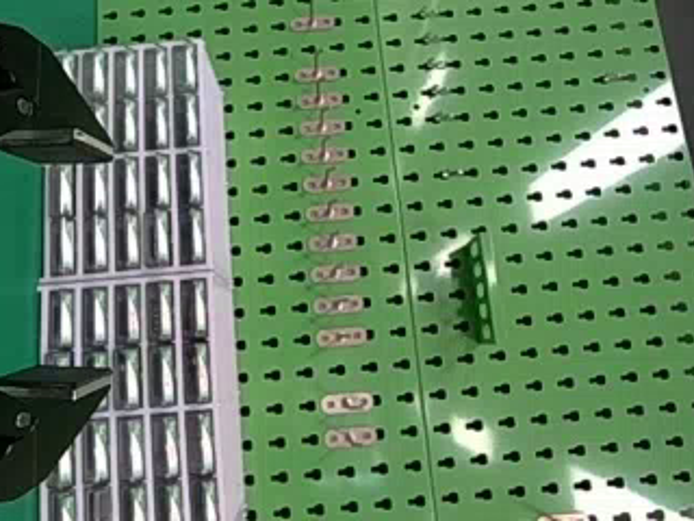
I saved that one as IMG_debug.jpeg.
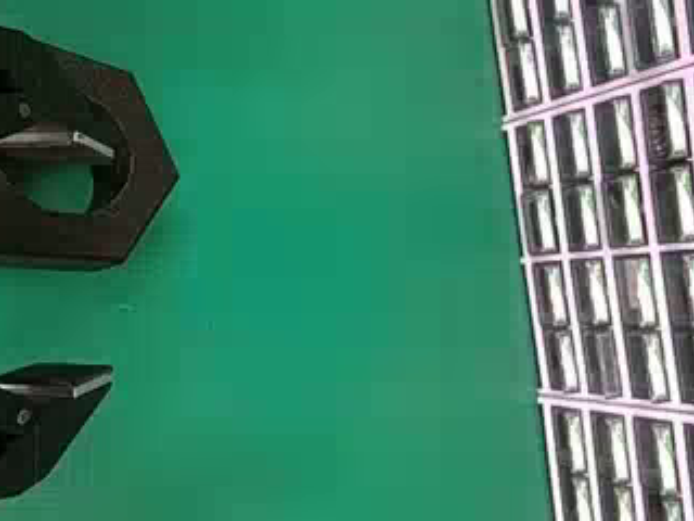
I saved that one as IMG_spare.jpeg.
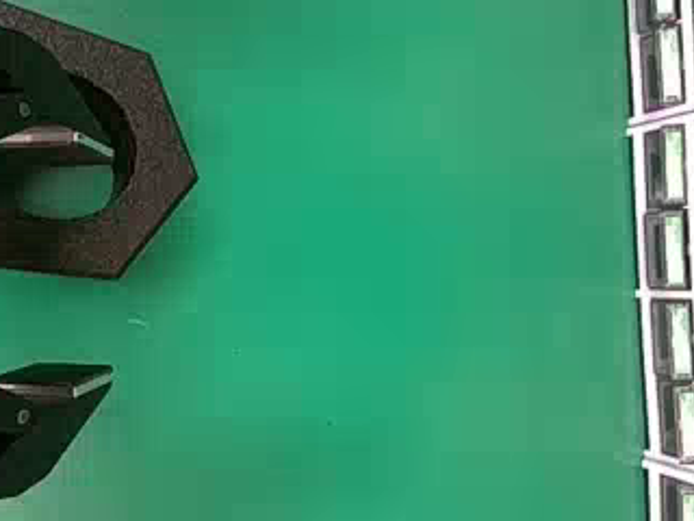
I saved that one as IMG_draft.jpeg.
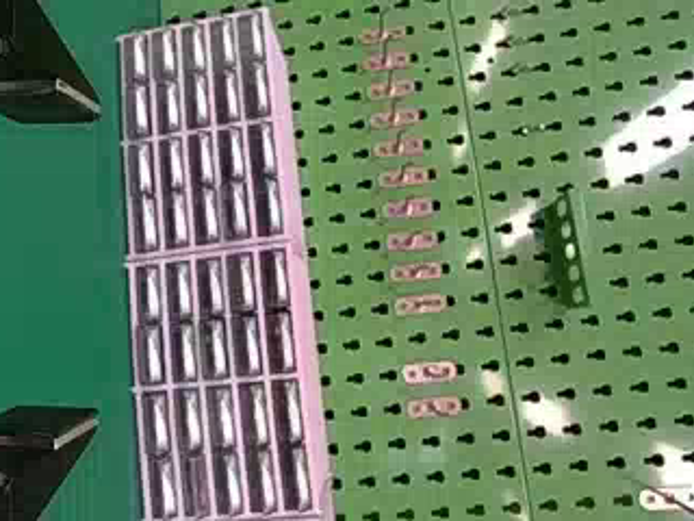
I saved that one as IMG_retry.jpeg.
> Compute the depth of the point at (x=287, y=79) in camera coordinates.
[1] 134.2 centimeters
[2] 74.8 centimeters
[2]
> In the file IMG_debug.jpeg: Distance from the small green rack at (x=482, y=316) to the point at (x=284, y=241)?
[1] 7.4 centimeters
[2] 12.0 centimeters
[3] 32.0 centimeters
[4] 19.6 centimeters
[3]
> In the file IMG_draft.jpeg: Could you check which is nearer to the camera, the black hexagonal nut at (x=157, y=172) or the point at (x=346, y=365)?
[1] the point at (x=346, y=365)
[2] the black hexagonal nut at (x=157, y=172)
[2]
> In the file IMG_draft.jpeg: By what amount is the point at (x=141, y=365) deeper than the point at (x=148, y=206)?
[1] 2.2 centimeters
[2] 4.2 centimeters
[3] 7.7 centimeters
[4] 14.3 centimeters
[2]
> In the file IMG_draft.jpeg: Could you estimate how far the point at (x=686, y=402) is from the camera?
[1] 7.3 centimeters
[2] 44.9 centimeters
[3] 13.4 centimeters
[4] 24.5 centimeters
[2]
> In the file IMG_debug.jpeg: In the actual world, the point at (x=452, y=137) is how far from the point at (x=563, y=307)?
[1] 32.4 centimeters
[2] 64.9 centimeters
[1]
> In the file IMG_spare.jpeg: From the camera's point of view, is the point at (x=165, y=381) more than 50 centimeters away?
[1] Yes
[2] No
[2]
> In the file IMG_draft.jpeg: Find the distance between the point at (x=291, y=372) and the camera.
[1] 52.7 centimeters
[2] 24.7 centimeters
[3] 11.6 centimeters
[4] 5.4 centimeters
[2]
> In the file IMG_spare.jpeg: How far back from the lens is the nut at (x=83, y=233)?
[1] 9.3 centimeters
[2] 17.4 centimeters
[2]
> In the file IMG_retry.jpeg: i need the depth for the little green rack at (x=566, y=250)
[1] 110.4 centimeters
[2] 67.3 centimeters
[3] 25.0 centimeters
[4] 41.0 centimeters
[2]
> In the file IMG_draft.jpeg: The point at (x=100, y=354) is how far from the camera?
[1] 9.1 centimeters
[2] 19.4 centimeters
[2]
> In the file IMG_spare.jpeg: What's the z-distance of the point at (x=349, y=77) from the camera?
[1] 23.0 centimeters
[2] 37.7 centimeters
[2]
